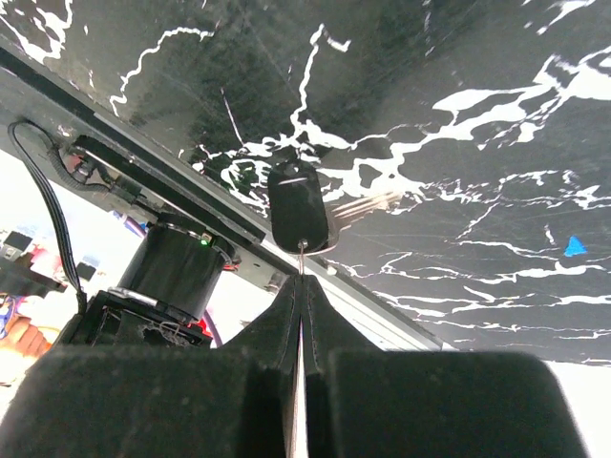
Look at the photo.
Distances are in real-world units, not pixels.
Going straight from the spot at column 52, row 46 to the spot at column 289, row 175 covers 11 cm.
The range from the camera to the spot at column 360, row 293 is 33 cm.
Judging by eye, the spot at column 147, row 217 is 29 cm from the camera.
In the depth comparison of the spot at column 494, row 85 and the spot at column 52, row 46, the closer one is the spot at column 494, row 85.
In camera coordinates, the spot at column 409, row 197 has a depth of 17 cm.
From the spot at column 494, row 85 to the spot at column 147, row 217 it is 26 cm.
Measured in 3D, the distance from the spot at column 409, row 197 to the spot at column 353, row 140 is 4 cm.
